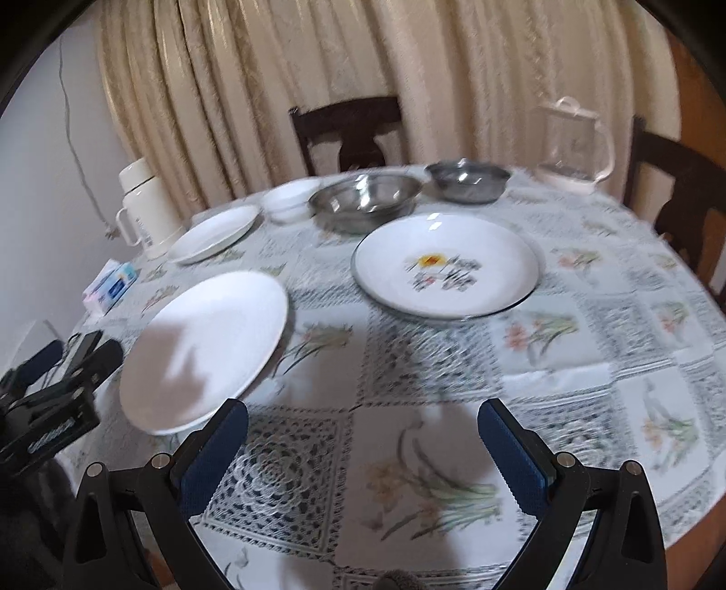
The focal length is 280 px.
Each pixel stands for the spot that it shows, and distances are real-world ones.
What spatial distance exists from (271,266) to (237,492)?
10.63 inches

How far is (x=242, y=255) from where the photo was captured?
1.282 ft

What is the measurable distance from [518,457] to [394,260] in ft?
0.79

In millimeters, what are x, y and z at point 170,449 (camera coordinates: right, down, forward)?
(-159, 107, 170)

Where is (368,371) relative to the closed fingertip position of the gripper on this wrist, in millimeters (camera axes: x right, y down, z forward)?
(1, 2, 72)

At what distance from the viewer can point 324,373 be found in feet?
0.68

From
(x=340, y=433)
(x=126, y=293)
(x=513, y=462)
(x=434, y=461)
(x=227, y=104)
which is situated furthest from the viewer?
(x=227, y=104)

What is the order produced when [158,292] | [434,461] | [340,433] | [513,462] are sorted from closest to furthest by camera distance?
[513,462], [434,461], [340,433], [158,292]

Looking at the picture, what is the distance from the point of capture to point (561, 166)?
1.427 ft

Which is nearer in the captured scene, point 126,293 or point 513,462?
point 513,462

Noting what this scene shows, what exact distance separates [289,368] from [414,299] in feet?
0.40

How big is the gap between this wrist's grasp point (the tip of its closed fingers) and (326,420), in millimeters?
63

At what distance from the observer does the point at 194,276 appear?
378 millimetres

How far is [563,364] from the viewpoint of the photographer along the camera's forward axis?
16.9 cm

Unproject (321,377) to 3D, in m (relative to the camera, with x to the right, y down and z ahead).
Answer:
(-0.033, 0.044, 0.204)

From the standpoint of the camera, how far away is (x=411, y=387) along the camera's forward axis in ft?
0.61

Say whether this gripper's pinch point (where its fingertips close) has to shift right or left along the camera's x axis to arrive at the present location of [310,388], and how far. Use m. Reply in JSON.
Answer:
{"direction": "left", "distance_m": 0.041}

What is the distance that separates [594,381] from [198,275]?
499 mm

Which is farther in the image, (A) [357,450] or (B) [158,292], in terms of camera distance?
(B) [158,292]

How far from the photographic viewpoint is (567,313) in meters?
0.20

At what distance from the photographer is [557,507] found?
4.4 cm

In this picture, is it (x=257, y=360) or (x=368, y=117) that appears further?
(x=368, y=117)

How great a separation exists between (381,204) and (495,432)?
1.226ft

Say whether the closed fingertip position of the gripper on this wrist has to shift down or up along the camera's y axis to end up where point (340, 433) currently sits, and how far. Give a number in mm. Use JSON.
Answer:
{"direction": "down", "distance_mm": 37}

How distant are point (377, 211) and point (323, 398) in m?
0.22

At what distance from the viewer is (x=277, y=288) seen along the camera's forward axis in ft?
0.82

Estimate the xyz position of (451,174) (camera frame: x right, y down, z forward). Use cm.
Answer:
(14.9, -25.0, 42.0)
